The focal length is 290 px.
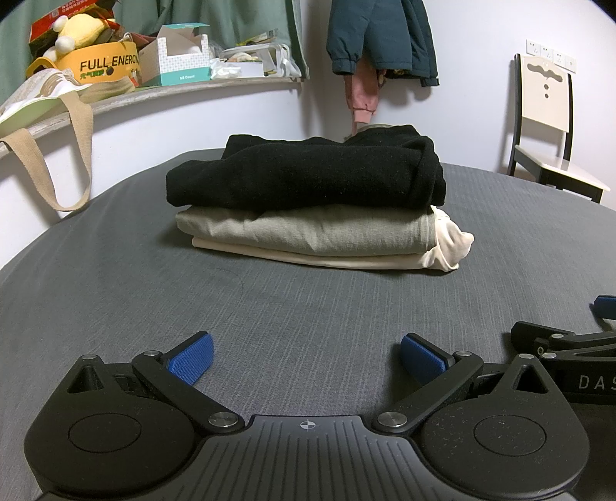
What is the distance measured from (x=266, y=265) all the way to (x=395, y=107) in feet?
4.480

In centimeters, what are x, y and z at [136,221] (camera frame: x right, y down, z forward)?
(-18.5, -5.1, 27.0)

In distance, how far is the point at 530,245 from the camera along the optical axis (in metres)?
0.213

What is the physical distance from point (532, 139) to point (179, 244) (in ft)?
5.247

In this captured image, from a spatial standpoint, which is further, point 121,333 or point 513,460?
point 121,333

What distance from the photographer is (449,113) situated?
45.54 inches

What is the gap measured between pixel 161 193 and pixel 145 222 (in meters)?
0.086

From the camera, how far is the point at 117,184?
392mm

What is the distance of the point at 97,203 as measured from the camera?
32.8 cm

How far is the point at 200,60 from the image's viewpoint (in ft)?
1.842

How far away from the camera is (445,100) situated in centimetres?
112.9

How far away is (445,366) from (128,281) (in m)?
0.211

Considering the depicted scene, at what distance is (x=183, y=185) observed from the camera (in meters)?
0.184

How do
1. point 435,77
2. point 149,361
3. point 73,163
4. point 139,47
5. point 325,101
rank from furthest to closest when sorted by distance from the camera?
point 325,101 > point 435,77 > point 139,47 > point 73,163 > point 149,361

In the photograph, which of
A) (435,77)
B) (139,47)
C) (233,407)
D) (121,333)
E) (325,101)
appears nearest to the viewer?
(233,407)

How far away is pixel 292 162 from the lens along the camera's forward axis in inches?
6.68

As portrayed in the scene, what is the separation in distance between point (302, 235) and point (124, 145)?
1.375 ft

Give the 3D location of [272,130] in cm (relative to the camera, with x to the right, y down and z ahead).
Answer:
(-12.4, -46.6, 89.2)

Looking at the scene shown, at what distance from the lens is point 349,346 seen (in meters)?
0.148

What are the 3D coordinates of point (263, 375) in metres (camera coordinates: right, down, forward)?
(-0.023, 0.052, 0.134)

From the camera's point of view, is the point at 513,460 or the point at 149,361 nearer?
the point at 513,460

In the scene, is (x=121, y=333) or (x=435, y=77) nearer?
(x=121, y=333)

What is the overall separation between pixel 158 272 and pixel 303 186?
0.125 meters
